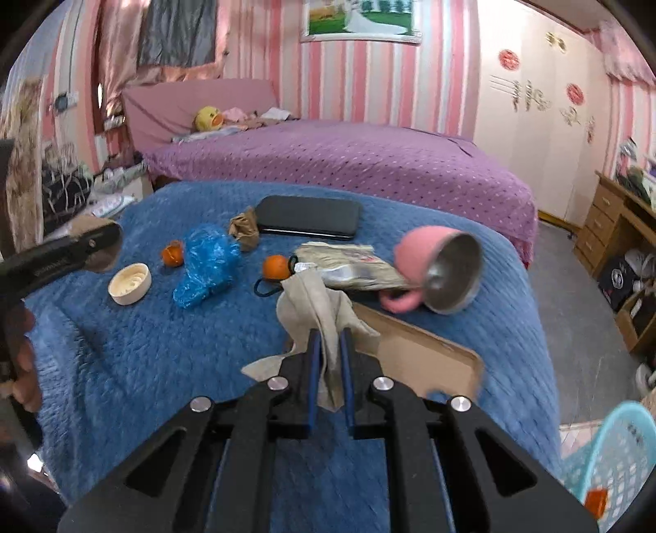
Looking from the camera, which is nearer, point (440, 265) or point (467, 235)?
point (467, 235)

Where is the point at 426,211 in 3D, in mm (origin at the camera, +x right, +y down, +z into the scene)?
(154, -91, 370)

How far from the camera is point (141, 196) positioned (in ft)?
3.843

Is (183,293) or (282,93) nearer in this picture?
(183,293)

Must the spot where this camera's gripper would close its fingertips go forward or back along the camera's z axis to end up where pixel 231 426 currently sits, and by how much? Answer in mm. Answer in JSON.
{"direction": "back", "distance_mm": 69}

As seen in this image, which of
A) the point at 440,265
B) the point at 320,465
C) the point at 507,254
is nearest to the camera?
the point at 320,465

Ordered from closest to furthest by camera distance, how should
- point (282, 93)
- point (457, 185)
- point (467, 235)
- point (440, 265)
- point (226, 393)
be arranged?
point (226, 393) → point (467, 235) → point (440, 265) → point (457, 185) → point (282, 93)

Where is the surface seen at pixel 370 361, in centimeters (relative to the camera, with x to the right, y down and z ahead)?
(1.6, 3.6, 9.3)

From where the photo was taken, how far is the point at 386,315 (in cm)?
21.0

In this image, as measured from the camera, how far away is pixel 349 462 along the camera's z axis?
123 mm

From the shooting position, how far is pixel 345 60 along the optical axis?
6.744ft

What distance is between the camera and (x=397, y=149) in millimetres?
915

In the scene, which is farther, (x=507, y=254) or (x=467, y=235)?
(x=507, y=254)

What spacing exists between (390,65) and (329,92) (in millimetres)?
758

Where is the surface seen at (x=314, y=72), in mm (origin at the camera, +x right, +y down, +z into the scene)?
(-161, -2238, 2228)

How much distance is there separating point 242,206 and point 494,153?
2.229 m

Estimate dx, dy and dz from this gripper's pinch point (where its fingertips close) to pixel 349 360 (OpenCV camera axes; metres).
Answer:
(0.007, -0.002, -0.037)

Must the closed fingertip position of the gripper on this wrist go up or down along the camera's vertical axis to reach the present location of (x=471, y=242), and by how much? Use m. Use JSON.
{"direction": "up", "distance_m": 0.062}

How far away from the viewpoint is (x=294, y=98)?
8.142 ft

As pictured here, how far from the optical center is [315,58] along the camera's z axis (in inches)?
83.41

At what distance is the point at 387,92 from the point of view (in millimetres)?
2172

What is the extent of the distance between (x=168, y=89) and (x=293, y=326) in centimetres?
209.4

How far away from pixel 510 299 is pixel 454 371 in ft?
0.417

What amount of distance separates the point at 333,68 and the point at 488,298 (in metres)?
2.969

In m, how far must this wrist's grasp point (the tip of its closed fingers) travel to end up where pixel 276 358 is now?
0.037

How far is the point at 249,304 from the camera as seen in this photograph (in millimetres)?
232
